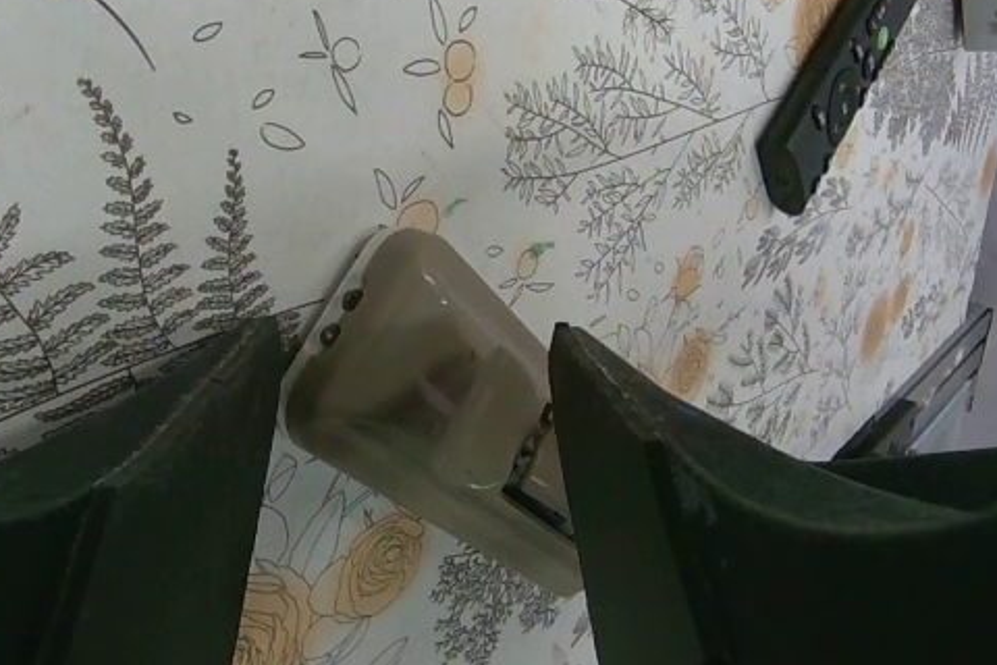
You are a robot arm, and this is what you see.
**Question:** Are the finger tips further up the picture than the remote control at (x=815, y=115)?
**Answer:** No.

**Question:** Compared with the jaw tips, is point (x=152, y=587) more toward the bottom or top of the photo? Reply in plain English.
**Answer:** Point (x=152, y=587) is closer to the bottom edge than the jaw tips.

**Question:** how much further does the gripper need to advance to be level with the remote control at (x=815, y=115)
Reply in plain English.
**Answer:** In the gripper's forward direction, the gap from the tips to the remote control at (x=815, y=115) measures 138mm.

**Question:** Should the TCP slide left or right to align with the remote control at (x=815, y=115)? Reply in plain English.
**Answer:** The remote control at (x=815, y=115) lies to the gripper's right.

